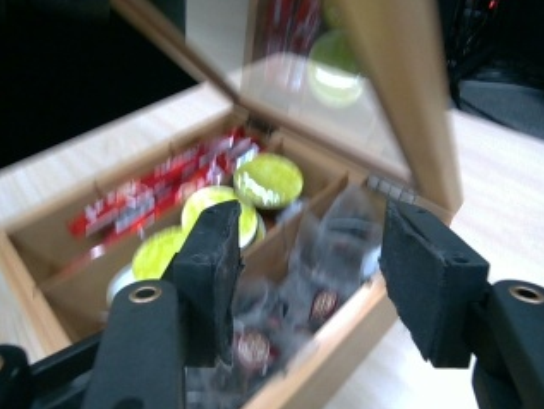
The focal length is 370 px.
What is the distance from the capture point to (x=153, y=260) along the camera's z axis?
22.6 centimetres

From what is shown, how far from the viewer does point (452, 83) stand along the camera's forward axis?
1782 mm

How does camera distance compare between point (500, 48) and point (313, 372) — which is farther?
point (500, 48)

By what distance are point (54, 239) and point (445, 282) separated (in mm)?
296

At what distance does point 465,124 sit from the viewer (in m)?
0.460

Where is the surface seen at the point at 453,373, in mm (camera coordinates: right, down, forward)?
(121, 112, 244)

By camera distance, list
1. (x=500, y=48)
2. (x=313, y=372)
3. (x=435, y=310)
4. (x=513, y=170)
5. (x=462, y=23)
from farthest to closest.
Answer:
(x=500, y=48) → (x=462, y=23) → (x=513, y=170) → (x=313, y=372) → (x=435, y=310)

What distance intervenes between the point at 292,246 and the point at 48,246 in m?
0.186

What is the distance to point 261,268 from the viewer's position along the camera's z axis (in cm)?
25.2

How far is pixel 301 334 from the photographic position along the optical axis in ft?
0.635

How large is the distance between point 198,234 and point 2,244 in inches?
9.35

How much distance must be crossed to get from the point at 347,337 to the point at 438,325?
5.16 inches

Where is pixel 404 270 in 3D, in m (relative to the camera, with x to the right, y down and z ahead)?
(0.030, 0.015, 0.085)

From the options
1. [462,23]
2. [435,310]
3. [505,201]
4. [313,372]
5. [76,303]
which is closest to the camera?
[435,310]

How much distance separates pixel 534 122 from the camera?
1565 mm

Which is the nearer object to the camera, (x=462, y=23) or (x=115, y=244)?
(x=115, y=244)

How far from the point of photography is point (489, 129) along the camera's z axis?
1.477 feet

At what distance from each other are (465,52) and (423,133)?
1981 mm

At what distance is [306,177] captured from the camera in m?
0.315

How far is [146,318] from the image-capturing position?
0.061 metres

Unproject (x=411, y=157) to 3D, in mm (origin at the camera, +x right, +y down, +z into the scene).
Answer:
(70, -24, 185)

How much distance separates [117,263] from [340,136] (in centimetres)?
17.7

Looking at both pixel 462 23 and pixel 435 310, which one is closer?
pixel 435 310
